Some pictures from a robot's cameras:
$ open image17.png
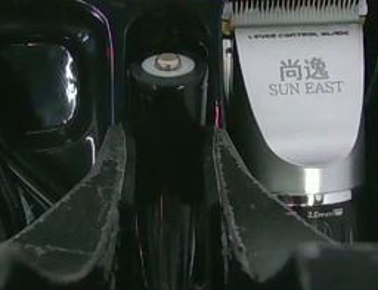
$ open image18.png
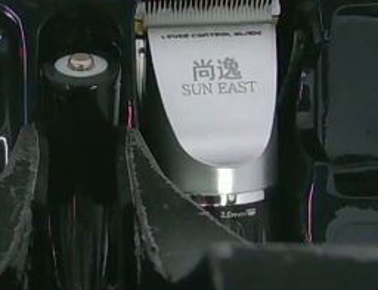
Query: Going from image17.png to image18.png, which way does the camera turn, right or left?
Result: right
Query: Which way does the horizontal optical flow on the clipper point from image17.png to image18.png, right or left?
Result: left
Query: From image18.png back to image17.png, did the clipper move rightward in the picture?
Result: yes
